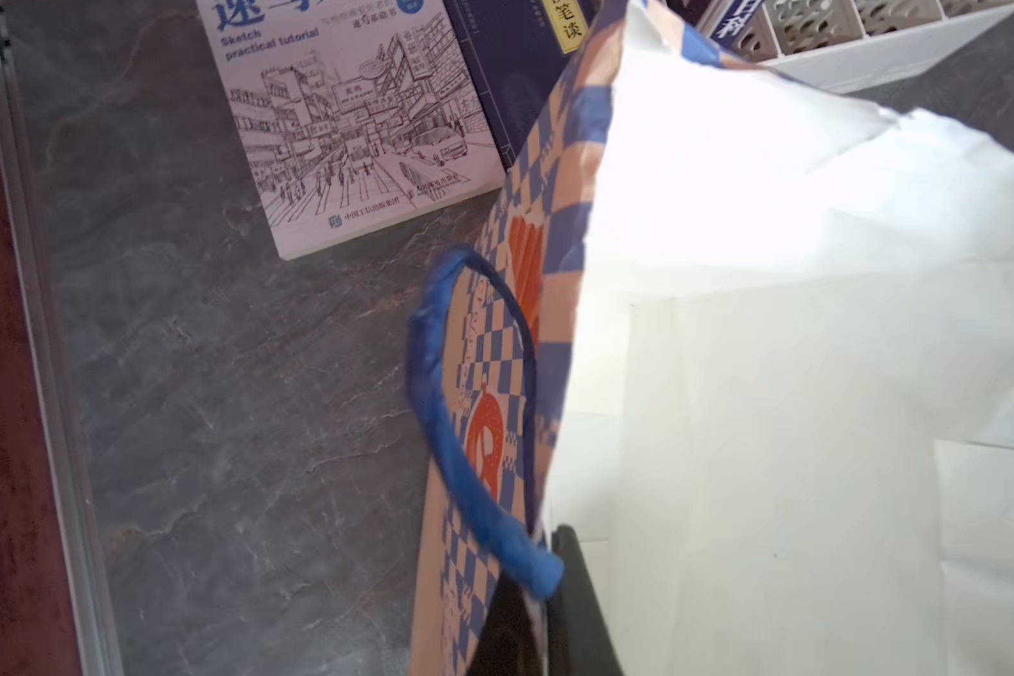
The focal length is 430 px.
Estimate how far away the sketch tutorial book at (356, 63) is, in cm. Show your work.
True span ≈ 18.9 cm
Edge pixels: (230, 106), (453, 32)
Span in pixels = sqrt((453 - 230)^2 + (106 - 32)^2) = 235 px
Distance = focal length * true span / span in pixels = 430 * 18.9 / 235 = 34.6 cm
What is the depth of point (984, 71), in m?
0.472
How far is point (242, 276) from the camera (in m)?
0.340
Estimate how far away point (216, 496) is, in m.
0.320
